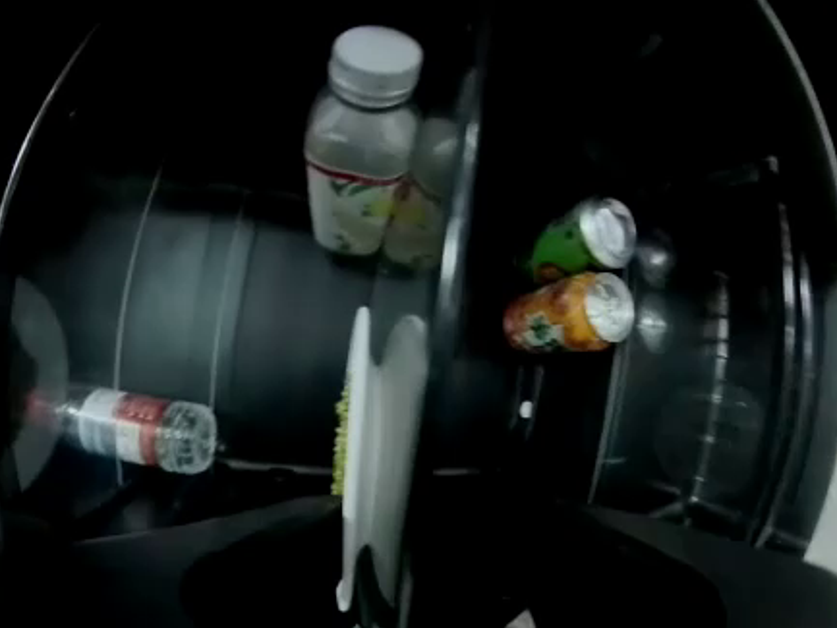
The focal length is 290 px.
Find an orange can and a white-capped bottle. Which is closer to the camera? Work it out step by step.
Orange can: at (567, 312), depth: about 20.8 cm
White-capped bottle: at (364, 151), depth: about 13.3 cm
Compare the depths: 13.3 < 20.8
Closer: white-capped bottle
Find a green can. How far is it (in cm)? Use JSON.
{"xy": [582, 238], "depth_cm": 20.0}
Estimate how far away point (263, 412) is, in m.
0.262
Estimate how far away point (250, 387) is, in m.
0.258
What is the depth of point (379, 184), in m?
0.155
